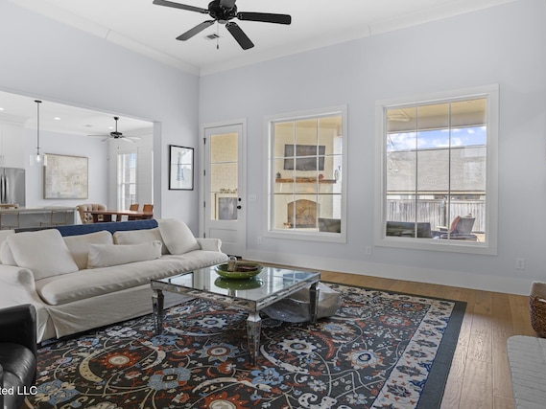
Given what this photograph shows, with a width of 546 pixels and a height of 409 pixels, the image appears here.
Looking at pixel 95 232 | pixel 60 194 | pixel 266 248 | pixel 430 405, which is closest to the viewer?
pixel 430 405

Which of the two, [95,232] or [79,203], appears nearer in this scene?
[95,232]

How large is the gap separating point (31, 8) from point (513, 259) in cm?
614

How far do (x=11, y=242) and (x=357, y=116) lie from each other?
4.18 meters

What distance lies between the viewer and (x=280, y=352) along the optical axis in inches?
97.0

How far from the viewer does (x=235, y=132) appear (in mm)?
6067

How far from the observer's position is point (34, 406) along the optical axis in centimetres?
178

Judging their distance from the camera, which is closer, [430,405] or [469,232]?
[430,405]

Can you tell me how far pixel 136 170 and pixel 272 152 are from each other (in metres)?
5.90

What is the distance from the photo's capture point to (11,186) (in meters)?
8.16

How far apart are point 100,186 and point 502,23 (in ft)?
33.9

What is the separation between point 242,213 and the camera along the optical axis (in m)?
6.00

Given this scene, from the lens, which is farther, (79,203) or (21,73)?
(79,203)

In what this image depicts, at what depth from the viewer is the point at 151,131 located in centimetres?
972

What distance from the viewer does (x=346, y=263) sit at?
16.6 feet

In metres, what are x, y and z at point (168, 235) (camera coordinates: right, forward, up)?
(-1.22, 4.15, -0.36)

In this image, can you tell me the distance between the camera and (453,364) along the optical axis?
239cm

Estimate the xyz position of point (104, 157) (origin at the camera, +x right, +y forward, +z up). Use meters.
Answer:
(-5.17, 10.87, 1.44)

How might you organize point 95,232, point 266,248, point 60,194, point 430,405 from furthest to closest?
1. point 60,194
2. point 266,248
3. point 95,232
4. point 430,405

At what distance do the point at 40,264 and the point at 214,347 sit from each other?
5.27 ft

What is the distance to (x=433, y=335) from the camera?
112 inches

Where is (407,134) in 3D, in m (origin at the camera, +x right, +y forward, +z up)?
(1.74, 4.74, 0.91)

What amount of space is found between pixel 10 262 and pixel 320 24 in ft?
14.5
